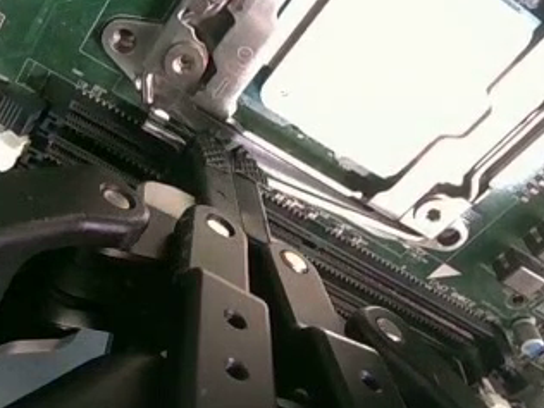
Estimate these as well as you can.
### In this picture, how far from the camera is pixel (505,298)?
I'd estimate 19.5 cm.

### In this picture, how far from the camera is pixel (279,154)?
I'd estimate 15.8 cm.

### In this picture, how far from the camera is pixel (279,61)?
I'd estimate 14.1 cm.

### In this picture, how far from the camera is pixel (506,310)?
I'd estimate 19.8 cm.

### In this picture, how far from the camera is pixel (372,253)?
I'd estimate 18.3 cm.

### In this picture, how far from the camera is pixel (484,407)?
I'd estimate 11.2 cm.

